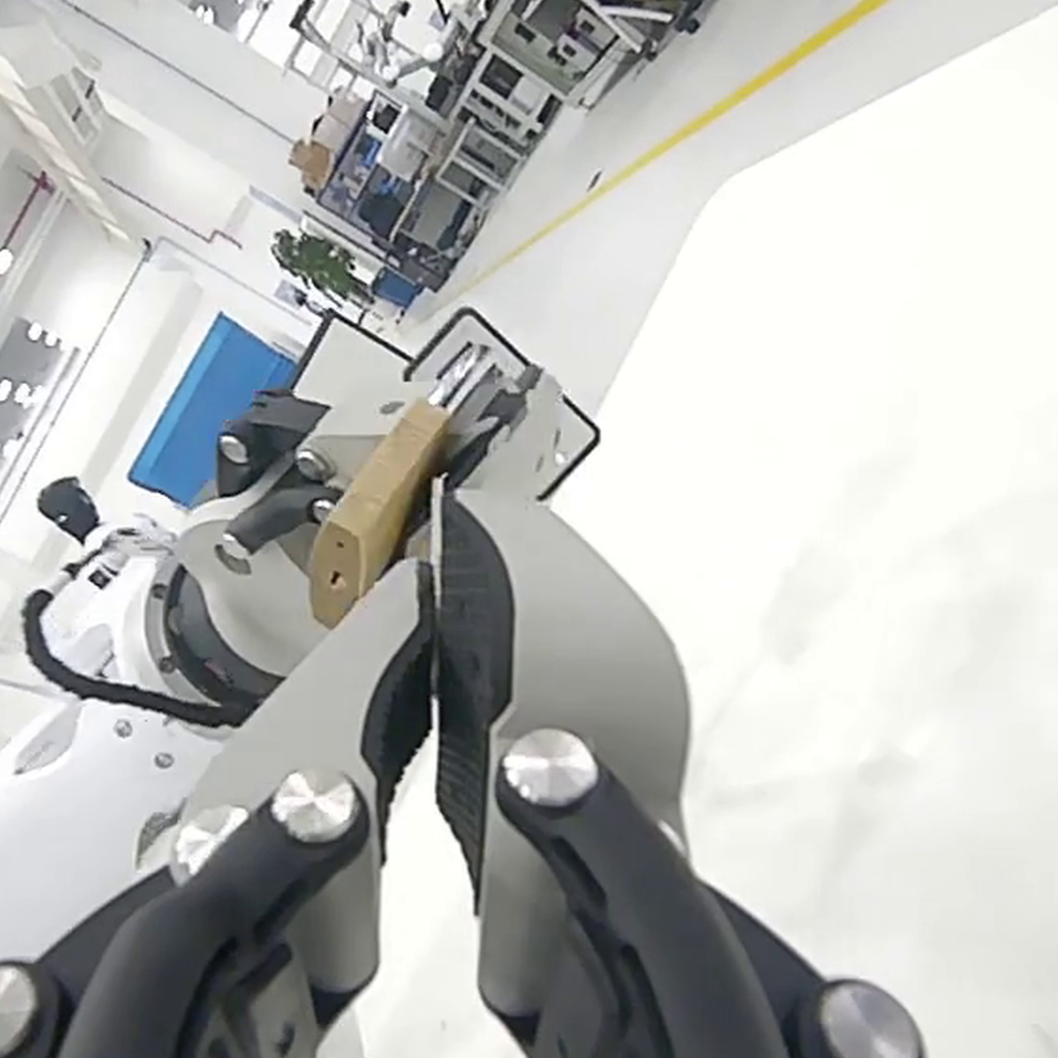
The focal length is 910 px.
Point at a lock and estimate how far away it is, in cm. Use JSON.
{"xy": [371, 509], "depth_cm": 16.4}
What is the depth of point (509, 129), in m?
4.819
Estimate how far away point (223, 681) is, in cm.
28.1
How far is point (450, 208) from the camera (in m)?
5.079
